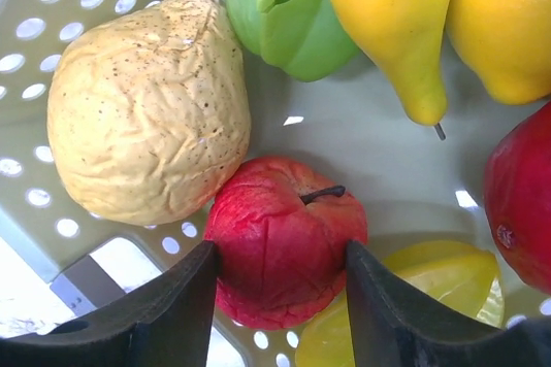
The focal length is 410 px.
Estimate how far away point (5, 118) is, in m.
0.14
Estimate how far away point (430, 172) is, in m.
0.17
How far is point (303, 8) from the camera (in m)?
0.12
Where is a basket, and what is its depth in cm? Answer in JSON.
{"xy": [342, 123], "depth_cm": 17.5}
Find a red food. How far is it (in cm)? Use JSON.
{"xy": [282, 242], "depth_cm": 12.9}
